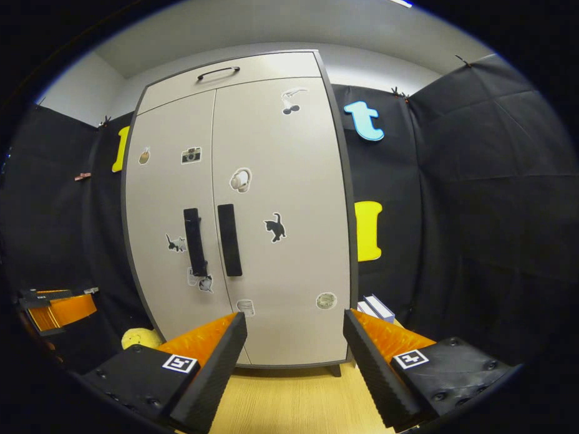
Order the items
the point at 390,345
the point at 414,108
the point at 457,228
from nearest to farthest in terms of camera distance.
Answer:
the point at 390,345 < the point at 457,228 < the point at 414,108

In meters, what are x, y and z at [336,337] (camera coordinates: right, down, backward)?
(0.107, 0.309, -0.369)

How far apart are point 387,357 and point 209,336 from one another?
0.345ft

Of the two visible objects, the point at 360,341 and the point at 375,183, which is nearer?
the point at 360,341

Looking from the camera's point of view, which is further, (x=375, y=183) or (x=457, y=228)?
(x=375, y=183)

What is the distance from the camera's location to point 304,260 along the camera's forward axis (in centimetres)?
36.0

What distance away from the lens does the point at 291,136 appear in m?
0.35

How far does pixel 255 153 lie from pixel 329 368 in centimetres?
71.8

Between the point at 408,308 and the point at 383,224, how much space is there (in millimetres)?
544

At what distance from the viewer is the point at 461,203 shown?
0.56 meters

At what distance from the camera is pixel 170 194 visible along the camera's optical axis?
0.36 m

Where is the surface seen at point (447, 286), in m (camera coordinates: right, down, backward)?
(0.675, 0.328, -0.603)

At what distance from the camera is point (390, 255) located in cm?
88.4

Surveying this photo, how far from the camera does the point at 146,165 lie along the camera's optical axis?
1.195 ft

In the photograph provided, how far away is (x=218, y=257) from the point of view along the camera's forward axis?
36.4cm

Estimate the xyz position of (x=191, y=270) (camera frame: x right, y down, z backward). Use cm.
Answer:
(-20.4, 12.6, -36.6)

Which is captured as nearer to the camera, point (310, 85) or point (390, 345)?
point (390, 345)

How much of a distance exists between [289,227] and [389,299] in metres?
0.90

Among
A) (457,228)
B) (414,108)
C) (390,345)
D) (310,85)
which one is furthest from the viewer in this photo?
(414,108)

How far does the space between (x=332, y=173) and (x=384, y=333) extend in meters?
0.31

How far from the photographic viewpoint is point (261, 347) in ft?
1.24

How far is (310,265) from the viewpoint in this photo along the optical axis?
14.19 inches

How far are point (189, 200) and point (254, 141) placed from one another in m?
0.18
